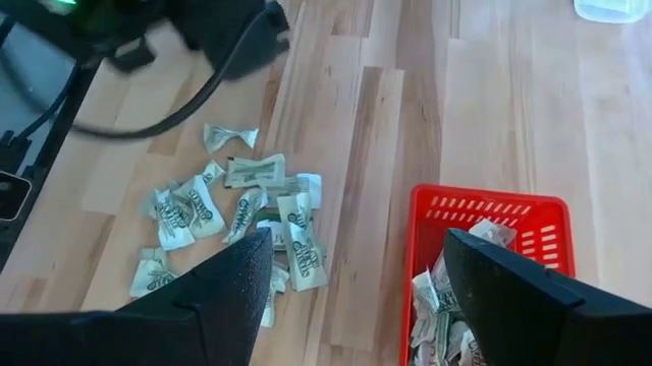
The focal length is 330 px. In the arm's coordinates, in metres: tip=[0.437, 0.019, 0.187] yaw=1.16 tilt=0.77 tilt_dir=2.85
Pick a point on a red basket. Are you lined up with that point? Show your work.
Red basket: at (485, 206)
Going straight down, the gripper lands at: (366, 292)
Gap right in the image: about 0.098 m
Gap up in the image: about 0.061 m
Image right, in the arm's axes = (cos(yaw), sin(yaw)) = (cos(1.16), sin(1.16)) = (0.399, 0.917)
Image up, in the arm's axes = (-sin(yaw), cos(yaw)) = (-0.917, 0.399)
Move = gap right * image right + gap up * image up = 0.098 * (0.399, 0.917) + 0.061 * (-0.917, 0.399) = (-0.017, 0.114) m
New position = tip + move = (0.437, 0.019) + (-0.017, 0.114) = (0.420, 0.133) m
Distance to move = sqrt((-0.017)^2 + 0.114^2) = 0.115 m
Lined up (within 0.02 m)? 0.115 >= 0.02, so no
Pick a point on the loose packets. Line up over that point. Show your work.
Loose packets: at (236, 219)
Going straight down, the gripper lands at: (366, 292)
Gap right in the image: about -0.117 m
Gap up in the image: about 0.064 m
Image right, in the arm's axes = (cos(yaw), sin(yaw)) = (cos(1.16), sin(1.16)) = (0.399, 0.917)
Image up, in the arm's axes = (-sin(yaw), cos(yaw)) = (-0.917, 0.399)
Move = gap right * image right + gap up * image up = -0.117 * (0.399, 0.917) + 0.064 * (-0.917, 0.399) = (-0.105, -0.082) m
New position = tip + move = (0.437, 0.019) + (-0.105, -0.082) = (0.332, -0.063) m
Distance to move = sqrt((-0.105)^2 + (-0.082)^2) = 0.133 m
Lined up before the move (within 0.02 m)? 0.133 >= 0.02, so no
